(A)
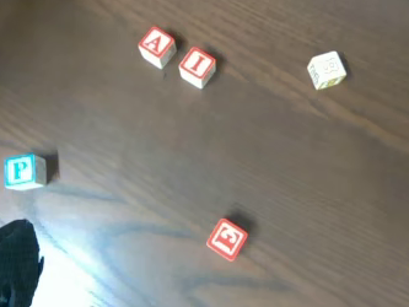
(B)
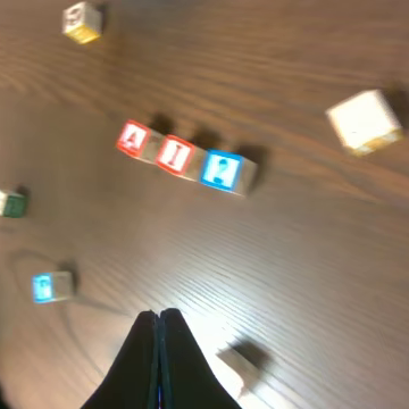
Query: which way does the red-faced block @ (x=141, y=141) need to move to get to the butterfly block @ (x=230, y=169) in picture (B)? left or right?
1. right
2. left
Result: 1
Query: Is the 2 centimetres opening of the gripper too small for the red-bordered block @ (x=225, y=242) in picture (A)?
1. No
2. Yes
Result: 2
